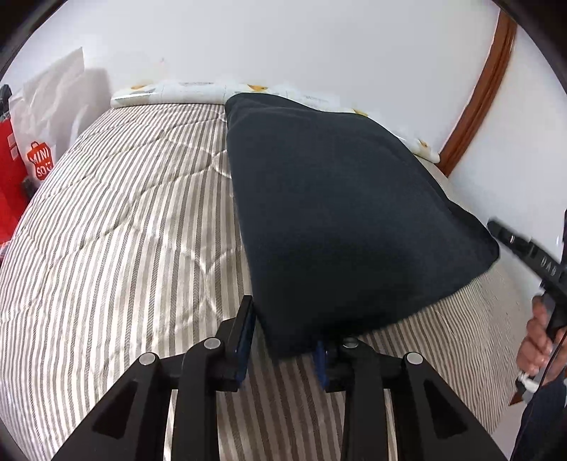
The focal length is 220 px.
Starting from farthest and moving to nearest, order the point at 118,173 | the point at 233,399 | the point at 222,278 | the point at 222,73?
1. the point at 222,73
2. the point at 118,173
3. the point at 222,278
4. the point at 233,399

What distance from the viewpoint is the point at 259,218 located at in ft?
0.440

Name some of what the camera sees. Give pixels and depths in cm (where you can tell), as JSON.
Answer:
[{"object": "dark navy garment", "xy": [337, 199]}, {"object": "printed white sheet", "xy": [177, 89], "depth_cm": 28.9}, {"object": "striped quilt", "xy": [124, 213], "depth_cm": 15.4}]

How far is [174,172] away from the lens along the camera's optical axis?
0.197 m

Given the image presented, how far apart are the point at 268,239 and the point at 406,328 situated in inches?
5.77

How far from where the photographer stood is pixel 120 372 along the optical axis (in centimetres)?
8.7

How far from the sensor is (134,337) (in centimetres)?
10.4

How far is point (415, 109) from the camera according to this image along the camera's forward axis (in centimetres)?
41.8

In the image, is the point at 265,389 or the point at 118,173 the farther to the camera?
the point at 118,173

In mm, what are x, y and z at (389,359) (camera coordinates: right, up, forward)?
(43, -45, 68)

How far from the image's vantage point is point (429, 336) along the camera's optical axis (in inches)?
6.26

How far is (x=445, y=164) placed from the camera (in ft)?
1.790

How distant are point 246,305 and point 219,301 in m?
0.035

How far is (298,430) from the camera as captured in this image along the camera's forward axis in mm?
95

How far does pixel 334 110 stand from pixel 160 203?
0.406m

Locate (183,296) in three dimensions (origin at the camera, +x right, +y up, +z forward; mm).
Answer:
(-62, -33, 129)

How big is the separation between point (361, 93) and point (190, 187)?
1.479 ft

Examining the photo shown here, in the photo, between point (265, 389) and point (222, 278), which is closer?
point (265, 389)
